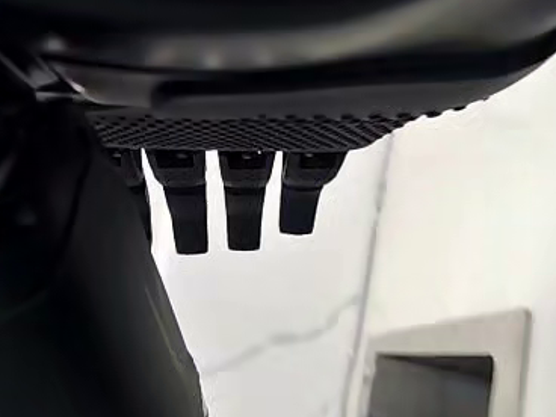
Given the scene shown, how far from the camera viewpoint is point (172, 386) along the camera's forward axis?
0.256 feet

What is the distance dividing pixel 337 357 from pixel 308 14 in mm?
605

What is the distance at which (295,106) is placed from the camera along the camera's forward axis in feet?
0.22

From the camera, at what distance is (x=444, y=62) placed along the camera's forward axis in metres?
0.06

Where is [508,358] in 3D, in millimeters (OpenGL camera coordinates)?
(107, -71, -221)

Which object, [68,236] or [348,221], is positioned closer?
[68,236]

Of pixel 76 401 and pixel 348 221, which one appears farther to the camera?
pixel 348 221

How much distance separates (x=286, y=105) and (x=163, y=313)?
4.2 centimetres

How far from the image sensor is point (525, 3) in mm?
57

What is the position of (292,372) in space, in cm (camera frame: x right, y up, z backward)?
(1.8, -22.1, -61.0)

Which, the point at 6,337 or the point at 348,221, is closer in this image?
the point at 6,337

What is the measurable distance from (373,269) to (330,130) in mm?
578

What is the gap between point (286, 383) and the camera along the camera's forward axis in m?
0.61

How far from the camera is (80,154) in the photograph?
0.06m

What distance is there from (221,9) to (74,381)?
2.04 inches

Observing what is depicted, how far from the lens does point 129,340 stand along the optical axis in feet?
0.22

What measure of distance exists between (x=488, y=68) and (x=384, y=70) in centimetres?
1.4

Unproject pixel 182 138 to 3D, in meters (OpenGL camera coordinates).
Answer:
(-0.018, 0.013, -0.086)

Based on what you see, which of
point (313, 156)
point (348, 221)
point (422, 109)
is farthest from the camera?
point (348, 221)

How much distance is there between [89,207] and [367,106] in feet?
0.14

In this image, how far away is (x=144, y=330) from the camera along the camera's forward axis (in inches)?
2.79

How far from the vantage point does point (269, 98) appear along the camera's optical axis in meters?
0.07

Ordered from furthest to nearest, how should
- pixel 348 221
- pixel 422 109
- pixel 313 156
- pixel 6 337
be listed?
pixel 348 221 → pixel 313 156 → pixel 422 109 → pixel 6 337
